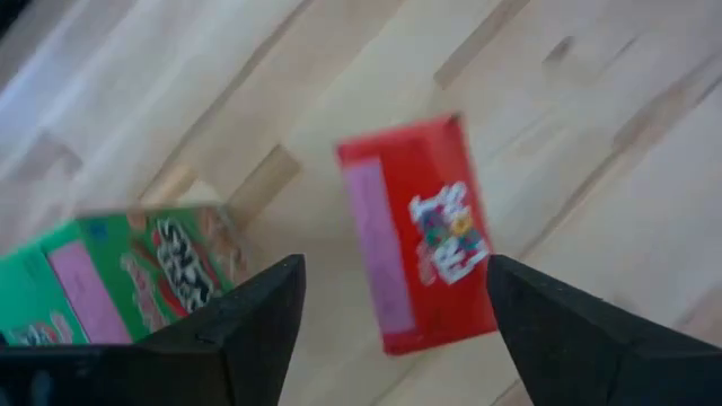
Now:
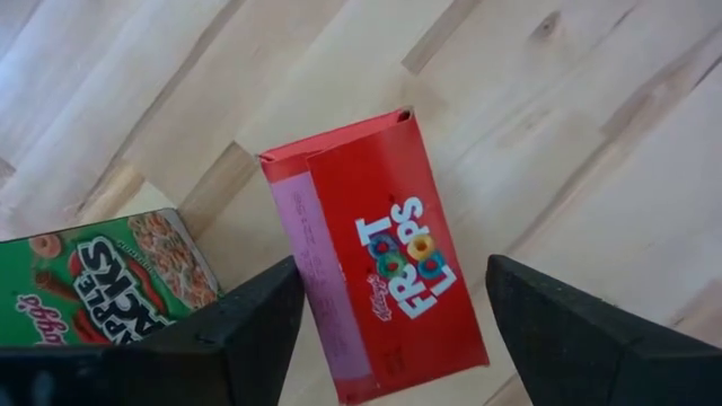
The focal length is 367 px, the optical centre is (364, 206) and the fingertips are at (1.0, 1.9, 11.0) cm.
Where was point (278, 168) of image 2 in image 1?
[352, 154]
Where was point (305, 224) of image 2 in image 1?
[368, 202]
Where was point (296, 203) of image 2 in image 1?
[363, 184]
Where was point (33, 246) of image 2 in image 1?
[129, 219]
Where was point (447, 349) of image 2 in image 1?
[478, 311]
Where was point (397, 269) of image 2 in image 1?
[442, 241]
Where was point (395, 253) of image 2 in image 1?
[441, 227]
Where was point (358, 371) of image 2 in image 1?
[403, 325]
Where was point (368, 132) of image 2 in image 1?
[423, 125]
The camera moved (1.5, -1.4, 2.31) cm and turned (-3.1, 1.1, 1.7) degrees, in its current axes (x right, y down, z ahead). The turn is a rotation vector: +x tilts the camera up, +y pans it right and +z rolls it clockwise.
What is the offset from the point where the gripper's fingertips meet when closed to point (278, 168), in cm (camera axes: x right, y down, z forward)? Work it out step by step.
In image 1: (352, 154)
Lens distortion: small
With the camera's turn undone = (352, 154) rotated by (3.1, -1.1, -1.7) degrees = (343, 134)
Parallax in x = 343 − 278 = 65 px
Pixels from centre = 343 − 364 = -21 px
Depth = (focal length × move right − pixels from centre × move ahead) / parallax = (367 × 1.5 − (-21) × 2.31) / 65 = (550.5 − (-48.51)) / 65 = 599.01 / 65 = 9.2 cm
Right of the camera = (x − centre x) × depth / focal length = (278 − 364) × 9.2 / 367 = -2.2 cm
Down from the camera = (y − centre y) × depth / focal length = (168 − 206) × 9.2 / 367 = -1.0 cm
From the fingertips = (right, down, depth) − fingertips = (-2.2, -1.0, 9.2) − (1.0, 1.9, 11.0) = (-3.2, -2.9, -1.8) cm
Between the fingers? no
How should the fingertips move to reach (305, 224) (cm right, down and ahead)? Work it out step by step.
In image 1: (368, 202)
Lens distortion: small
With the camera's turn undone = (368, 202) rotated by (3.1, -1.1, -1.7) degrees = (361, 182)
Parallax in x = 361 − 305 = 56 px
Pixels from centre = 361 − 364 = -3 px
Depth = (focal length × move right − pixels from centre × move ahead) / parallax = (367 × 1.5 − (-3) × 2.31) / 56 = (550.5 − (-6.93)) / 56 = 557.43 / 56 = 10.0 cm
Right of the camera = (x − centre x) × depth / focal length = (305 − 364) × 10.0 / 367 = -1.6 cm
Down from the camera = (y − centre y) × depth / focal length = (224 − 206) × 10.0 / 367 = 0.5 cm
From the fingertips = (right, down, depth) − fingertips = (-1.6, 0.5, 10.0) − (1.0, 1.9, 11.0) = (-2.6, -1.4, -1.0) cm
Between the fingers? maybe
